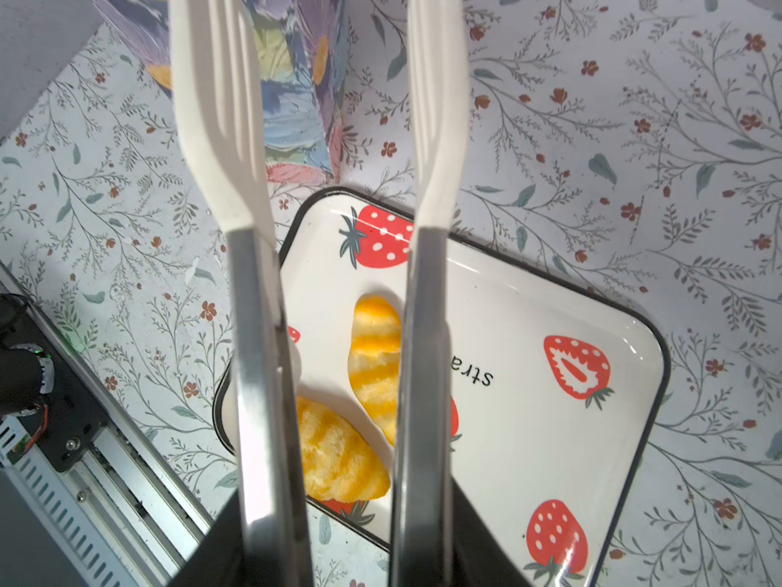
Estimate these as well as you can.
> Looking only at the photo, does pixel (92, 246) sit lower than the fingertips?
No.
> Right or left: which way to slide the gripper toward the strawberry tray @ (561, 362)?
Right.
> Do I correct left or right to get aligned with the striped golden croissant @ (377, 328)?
Right.
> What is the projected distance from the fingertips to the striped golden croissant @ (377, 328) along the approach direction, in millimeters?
188 mm.
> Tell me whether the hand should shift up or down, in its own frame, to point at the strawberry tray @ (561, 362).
Down.
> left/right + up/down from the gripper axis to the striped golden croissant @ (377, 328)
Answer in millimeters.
Right: 28 mm / down: 85 mm.
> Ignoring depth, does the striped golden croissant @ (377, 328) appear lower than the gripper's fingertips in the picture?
No.
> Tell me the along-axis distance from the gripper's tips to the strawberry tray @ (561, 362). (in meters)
0.175 m.
